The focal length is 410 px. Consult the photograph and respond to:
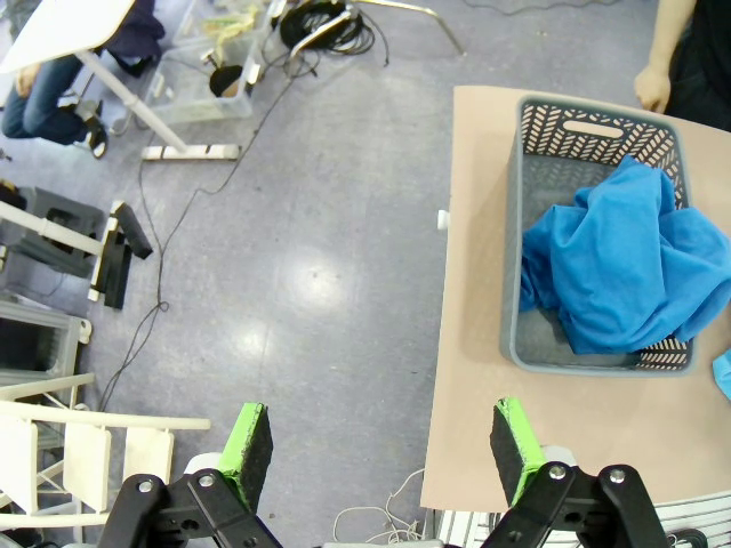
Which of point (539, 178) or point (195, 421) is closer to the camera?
point (539, 178)

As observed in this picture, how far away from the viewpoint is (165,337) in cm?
150.1

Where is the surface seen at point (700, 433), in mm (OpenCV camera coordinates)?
(478, 226, 419)

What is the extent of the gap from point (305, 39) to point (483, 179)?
1.392 m

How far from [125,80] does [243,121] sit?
944 millimetres

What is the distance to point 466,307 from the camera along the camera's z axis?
0.506 meters

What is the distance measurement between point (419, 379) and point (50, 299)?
179.0cm

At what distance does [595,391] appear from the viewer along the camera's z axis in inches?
18.19

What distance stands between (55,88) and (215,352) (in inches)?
52.64

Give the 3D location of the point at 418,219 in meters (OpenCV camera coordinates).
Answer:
(0.185, -0.193, 1.435)

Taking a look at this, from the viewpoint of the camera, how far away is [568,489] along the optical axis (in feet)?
0.286

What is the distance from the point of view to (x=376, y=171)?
58.92 inches

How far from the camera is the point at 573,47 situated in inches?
58.55

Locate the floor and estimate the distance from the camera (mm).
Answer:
(287, 287), 1461 mm

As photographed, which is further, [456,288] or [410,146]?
[410,146]

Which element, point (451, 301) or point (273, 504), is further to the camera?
point (273, 504)

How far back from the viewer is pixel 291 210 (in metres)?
1.519

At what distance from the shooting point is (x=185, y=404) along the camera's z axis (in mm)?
1431
